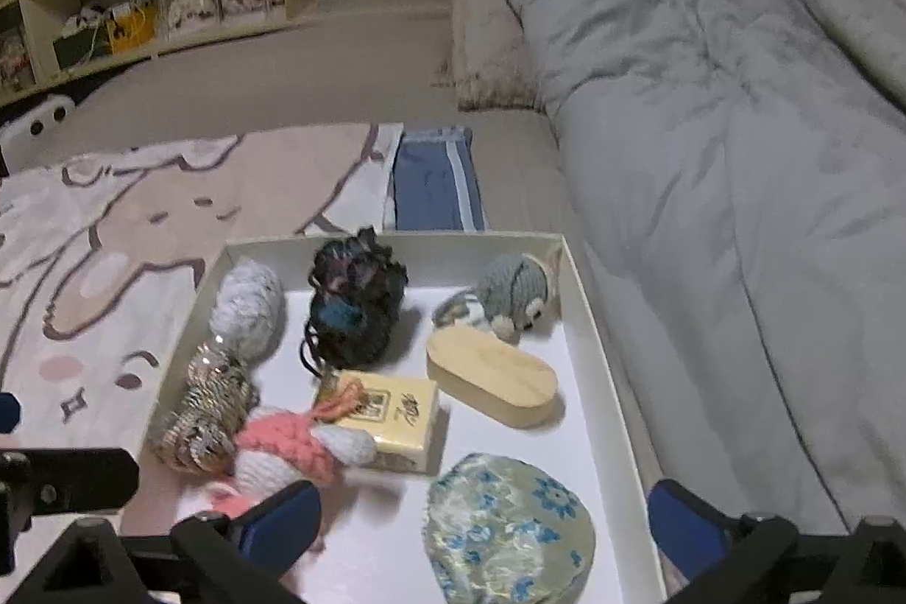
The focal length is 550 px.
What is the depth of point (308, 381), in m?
0.358
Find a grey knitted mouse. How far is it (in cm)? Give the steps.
Position in the image: (512, 289)
Endpoints: (478, 281), (521, 331)
Size in pixels = sqrt((521 - 478)**2 + (331 - 281)**2) = 66 px
Physical size ~ 4.7 cm
Depth = focal length * physical size / size in pixels = 550 * 4.7 / 66 = 39.2 cm
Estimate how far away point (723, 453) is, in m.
0.309
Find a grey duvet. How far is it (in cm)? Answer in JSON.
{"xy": [827, 253], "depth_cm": 27.8}
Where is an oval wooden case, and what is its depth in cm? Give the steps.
Position in the image: (512, 386)
Endpoints: (428, 342), (553, 408)
Size in pixels = sqrt((553 - 428)**2 + (408 - 342)**2) = 141 px
Physical size ~ 9.1 cm
Depth = focal length * physical size / size in pixels = 550 * 9.1 / 141 = 35.5 cm
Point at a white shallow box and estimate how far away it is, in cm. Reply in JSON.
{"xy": [373, 582], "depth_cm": 26.8}
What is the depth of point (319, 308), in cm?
34.6
